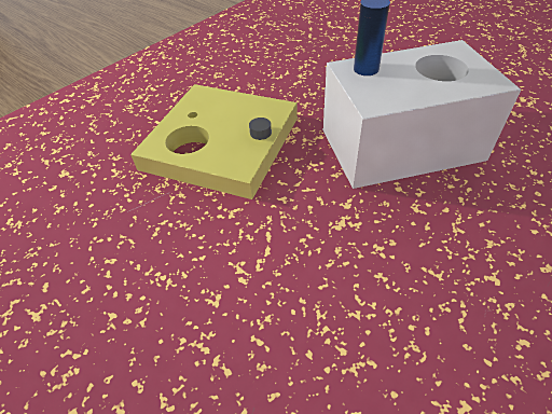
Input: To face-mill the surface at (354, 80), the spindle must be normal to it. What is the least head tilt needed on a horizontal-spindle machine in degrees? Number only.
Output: 90
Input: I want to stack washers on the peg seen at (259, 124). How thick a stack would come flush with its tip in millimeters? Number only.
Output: 9
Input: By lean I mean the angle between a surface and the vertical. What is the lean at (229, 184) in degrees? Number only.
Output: 0
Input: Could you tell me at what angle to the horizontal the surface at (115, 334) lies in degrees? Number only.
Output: 0
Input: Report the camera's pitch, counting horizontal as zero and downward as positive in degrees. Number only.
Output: 49
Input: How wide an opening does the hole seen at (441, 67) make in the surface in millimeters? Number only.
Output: 36
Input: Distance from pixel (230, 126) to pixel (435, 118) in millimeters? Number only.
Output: 153
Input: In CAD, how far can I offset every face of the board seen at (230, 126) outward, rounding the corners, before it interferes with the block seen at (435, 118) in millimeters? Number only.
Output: 26
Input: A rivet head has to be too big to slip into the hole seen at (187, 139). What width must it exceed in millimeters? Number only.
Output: 34
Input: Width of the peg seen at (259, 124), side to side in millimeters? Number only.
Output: 17
